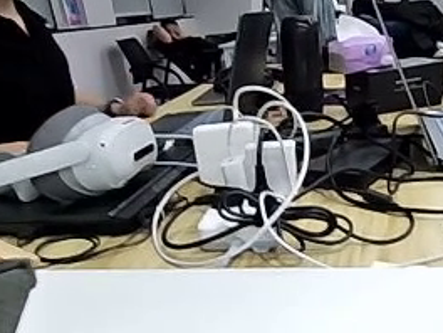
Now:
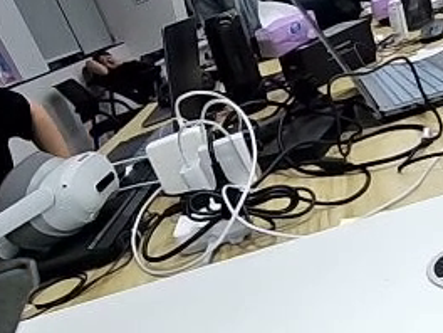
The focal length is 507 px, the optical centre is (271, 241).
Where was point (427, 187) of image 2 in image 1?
out of view
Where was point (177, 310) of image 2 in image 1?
[183, 308]
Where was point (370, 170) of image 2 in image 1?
[414, 217]
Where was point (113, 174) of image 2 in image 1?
[153, 145]
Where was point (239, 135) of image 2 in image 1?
[291, 143]
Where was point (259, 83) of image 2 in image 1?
[318, 94]
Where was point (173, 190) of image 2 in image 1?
[209, 180]
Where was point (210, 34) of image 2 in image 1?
[284, 33]
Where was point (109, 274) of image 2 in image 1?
[123, 247]
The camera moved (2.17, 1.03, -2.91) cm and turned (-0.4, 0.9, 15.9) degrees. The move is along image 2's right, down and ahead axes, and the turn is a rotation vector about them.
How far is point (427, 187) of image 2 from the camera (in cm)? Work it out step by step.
Same point in image 1: out of view, so can't triangulate
Depth by eye ≈ 51.7 cm
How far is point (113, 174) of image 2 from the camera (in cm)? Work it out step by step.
Same point in image 1: (153, 145)
Lens distortion: small
Corrected for the turn = (153, 145) rotated by (0.4, -0.9, -15.9) degrees = (122, 178)
Disparity in x = 122 - 113 = 9 px, too small to triangulate
Depth by eye ≈ 72.0 cm
